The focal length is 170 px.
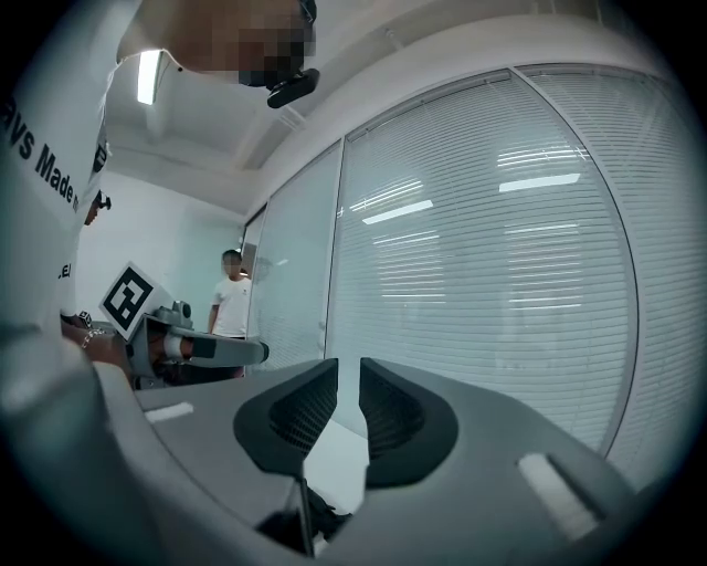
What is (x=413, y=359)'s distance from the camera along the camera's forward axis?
0.504 metres

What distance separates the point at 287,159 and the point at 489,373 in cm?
231.5

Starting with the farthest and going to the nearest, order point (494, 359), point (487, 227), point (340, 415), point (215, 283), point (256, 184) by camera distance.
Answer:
1. point (256, 184)
2. point (215, 283)
3. point (340, 415)
4. point (487, 227)
5. point (494, 359)

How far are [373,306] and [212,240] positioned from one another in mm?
2536

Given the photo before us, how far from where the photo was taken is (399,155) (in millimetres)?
688

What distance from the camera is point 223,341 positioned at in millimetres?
120

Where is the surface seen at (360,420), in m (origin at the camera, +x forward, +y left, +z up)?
(0.561, -0.028, -0.569)

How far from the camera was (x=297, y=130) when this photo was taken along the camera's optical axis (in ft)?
5.226

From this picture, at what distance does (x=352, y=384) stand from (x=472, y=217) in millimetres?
761

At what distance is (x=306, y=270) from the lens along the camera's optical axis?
93.6 centimetres

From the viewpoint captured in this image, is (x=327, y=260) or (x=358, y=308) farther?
(x=327, y=260)

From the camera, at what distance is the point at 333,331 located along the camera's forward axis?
2.419 ft

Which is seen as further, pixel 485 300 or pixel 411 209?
pixel 411 209

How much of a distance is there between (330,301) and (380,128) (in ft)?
3.474

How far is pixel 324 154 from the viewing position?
1096 millimetres

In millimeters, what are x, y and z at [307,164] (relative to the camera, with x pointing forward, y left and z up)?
(1215, 388, 977)

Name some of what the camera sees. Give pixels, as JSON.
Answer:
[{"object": "umbrella", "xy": [315, 514]}]

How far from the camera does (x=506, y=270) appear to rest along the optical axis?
1.244ft
